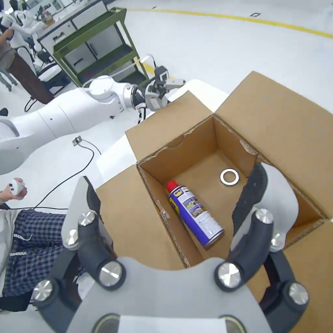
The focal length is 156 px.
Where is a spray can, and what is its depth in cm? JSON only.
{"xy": [195, 218], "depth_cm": 37.7}
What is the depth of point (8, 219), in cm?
62.9
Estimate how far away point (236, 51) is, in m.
1.820
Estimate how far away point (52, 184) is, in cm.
159.6
